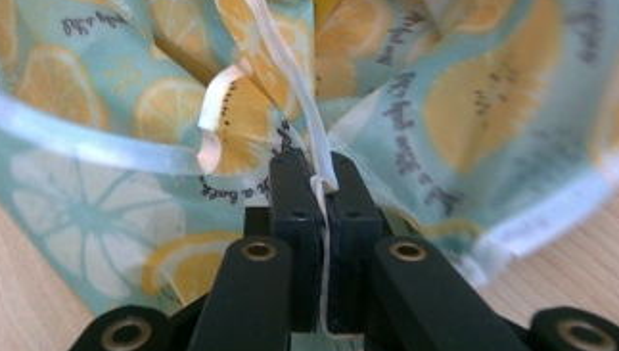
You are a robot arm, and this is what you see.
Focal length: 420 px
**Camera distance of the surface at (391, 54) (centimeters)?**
16.7

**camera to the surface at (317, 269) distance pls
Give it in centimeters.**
8.2

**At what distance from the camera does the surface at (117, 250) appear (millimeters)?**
121

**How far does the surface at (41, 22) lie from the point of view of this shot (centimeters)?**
14.4

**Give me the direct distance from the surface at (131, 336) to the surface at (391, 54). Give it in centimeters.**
14.3

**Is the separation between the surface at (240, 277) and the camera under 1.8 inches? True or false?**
false

